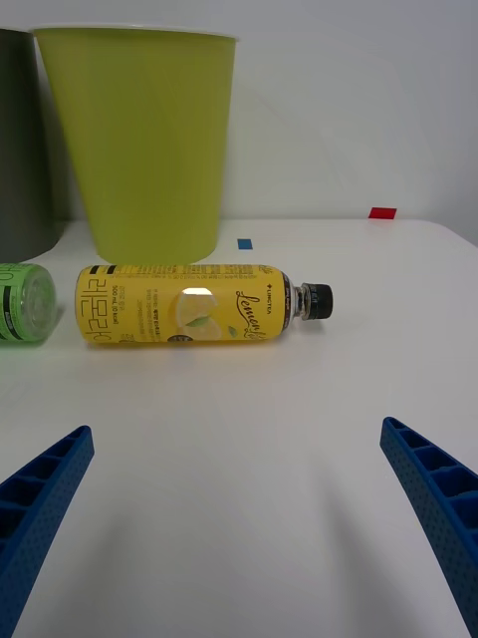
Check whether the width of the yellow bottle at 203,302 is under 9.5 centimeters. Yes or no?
Yes.
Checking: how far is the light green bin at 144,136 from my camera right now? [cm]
The camera is 36.9 centimeters from the light green bin at 144,136.
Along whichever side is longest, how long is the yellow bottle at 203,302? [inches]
I'd put the yellow bottle at 203,302 at 8.0 inches.
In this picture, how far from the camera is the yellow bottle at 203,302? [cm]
30.0 centimeters or so.
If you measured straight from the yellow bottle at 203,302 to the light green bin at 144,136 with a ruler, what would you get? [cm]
They're about 18.6 centimeters apart.
